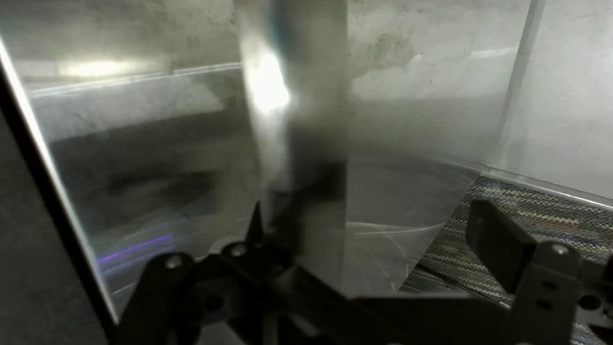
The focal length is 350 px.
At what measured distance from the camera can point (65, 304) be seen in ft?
0.387

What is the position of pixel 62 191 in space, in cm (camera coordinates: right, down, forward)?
(-7.4, 0.6, 10.7)

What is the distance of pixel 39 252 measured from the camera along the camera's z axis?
0.349ft

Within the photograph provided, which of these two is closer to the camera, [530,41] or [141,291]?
[141,291]

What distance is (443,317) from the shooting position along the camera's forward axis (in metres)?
0.088

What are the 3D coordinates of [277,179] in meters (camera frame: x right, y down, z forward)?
(-0.010, 0.002, 0.116)

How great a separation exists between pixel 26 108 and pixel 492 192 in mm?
930

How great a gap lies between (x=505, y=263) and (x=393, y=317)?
68mm

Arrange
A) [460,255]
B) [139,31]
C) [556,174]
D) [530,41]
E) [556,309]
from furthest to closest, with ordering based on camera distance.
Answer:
[460,255], [556,174], [530,41], [139,31], [556,309]

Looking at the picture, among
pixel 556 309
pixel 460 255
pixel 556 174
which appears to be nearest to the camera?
pixel 556 309

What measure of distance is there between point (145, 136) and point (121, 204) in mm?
25

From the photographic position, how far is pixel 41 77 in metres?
0.093

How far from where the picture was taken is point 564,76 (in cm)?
67.9

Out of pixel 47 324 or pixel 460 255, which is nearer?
pixel 47 324

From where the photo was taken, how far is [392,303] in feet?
0.307

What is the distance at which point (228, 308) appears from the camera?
0.114 m

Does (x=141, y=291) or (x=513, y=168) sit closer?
(x=141, y=291)

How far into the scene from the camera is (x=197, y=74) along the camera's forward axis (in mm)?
128

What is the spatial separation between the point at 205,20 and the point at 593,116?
0.810m

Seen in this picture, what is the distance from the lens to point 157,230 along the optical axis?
0.138 meters

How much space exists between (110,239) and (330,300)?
84 millimetres

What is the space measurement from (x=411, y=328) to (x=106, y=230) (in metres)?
0.103

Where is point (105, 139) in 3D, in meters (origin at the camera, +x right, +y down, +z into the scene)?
(-0.064, -0.010, 0.112)
